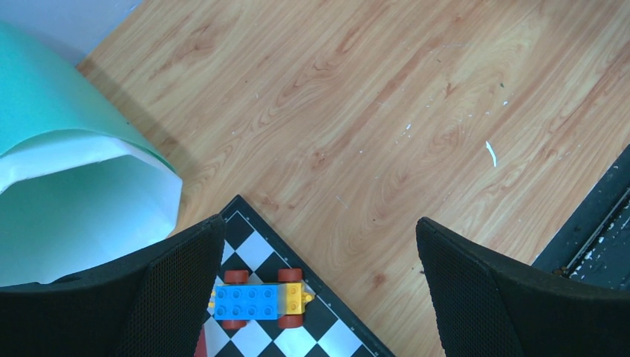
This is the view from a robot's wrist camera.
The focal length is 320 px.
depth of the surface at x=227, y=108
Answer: ~46.8 cm
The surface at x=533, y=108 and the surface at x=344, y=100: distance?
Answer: ~24.0 cm
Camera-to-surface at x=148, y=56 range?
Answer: ~51.2 cm
